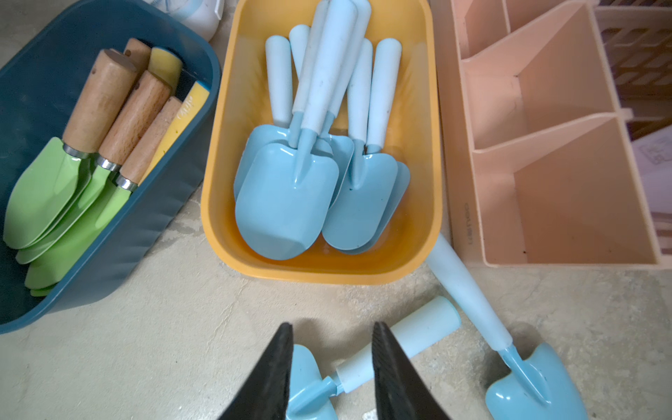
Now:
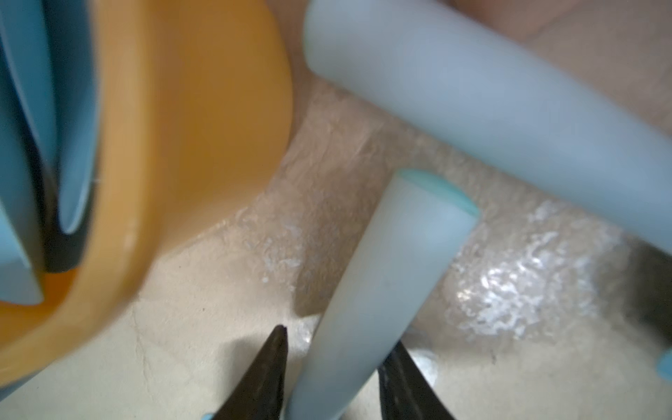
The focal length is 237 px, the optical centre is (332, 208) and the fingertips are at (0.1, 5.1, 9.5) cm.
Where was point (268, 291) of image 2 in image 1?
[341, 310]
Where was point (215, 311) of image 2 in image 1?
[302, 308]
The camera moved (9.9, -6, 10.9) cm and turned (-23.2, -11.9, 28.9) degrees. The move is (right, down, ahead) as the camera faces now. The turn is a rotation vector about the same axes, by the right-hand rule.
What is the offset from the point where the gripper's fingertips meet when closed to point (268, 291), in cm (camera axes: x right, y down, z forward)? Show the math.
Same point in image 1: (341, 310)
Lens distortion: small
Corrected for the turn = (341, 310) rotated by (23.2, 11.9, -28.9) degrees = (411, 186)
Parallax in x = 411 - 268 = 143 px
Pixels from centre = 411 - 332 = 79 px
Depth = (focal length · move right - pixels from centre · move ahead) / parallax = (237 · 9.9 - 79 · 10.9) / 143 = (2346.3 - 861.1) / 143 = 1485.2 / 143 = 10.4 cm
Right of the camera ≈ -2.8 cm
Down from the camera ≈ 3.4 cm
Offset = (right, down, depth) - fingertips = (-2.8, 3.4, 10.4) - (0.1, 5.1, 9.5) = (-2.9, -1.7, 0.9) cm
Between the fingers? maybe
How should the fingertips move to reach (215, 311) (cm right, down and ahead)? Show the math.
Same point in image 1: (302, 308)
Lens distortion: small
Corrected for the turn = (302, 308) rotated by (23.2, 11.9, -28.9) degrees = (376, 201)
Parallax in x = 376 - 215 = 161 px
Pixels from centre = 376 - 332 = 44 px
Depth = (focal length · move right - pixels from centre · move ahead) / parallax = (237 · 9.9 - 44 · 10.9) / 161 = (2346.3 - 479.6) / 161 = 1866.7 / 161 = 11.6 cm
Right of the camera ≈ -5.7 cm
Down from the camera ≈ 4.7 cm
Offset = (right, down, depth) - fingertips = (-5.7, 4.7, 11.6) - (0.1, 5.1, 9.5) = (-5.8, -0.4, 2.1) cm
Between the fingers? no
